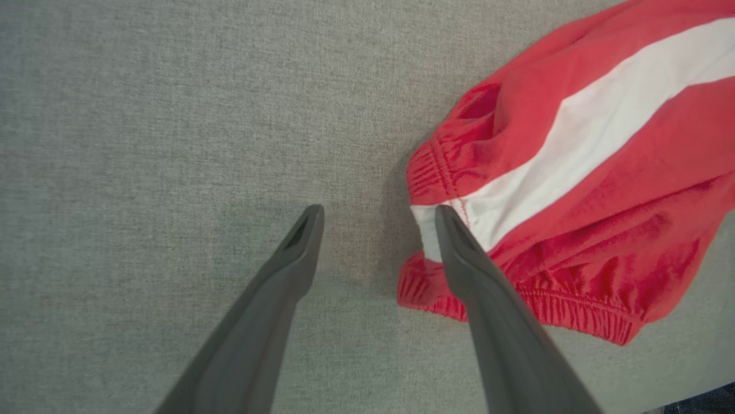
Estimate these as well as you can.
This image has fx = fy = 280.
From where the picture was taken, the point at (x=233, y=183) is about 127 mm away.
A straight line from the point at (x=92, y=231) to the point at (x=378, y=232) would be 127 mm long.
Relative to the camera, the point at (x=86, y=357) sits at a depth of 116 mm.
